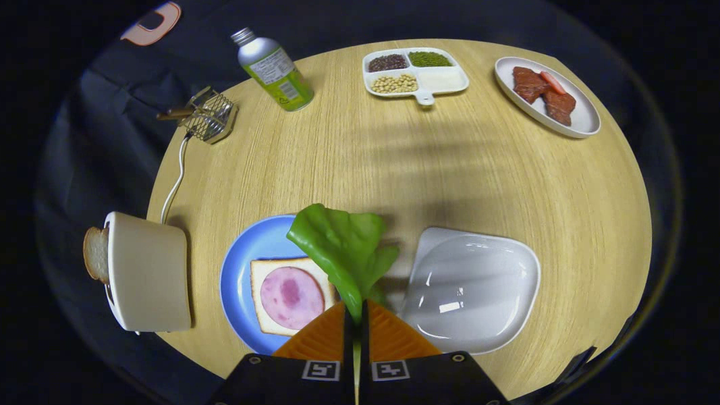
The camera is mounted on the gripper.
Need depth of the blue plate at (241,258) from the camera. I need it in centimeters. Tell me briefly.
I'd estimate 23.7 cm.

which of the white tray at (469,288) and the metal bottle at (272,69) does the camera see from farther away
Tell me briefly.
The farther one is the metal bottle.

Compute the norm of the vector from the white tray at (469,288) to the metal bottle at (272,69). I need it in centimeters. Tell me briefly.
It's about 37.0 cm.

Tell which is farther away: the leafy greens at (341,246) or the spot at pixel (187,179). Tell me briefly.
The spot at pixel (187,179) lies farther out.

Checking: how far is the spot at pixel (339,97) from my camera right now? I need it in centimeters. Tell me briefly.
Close to 31.2 cm.

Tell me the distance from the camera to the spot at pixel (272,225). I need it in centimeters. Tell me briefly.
It's roughly 23.7 cm from the lens.

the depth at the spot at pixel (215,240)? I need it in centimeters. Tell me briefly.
Roughly 28.8 cm.

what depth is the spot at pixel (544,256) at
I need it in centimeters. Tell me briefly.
Roughly 16.6 cm from the viewpoint.

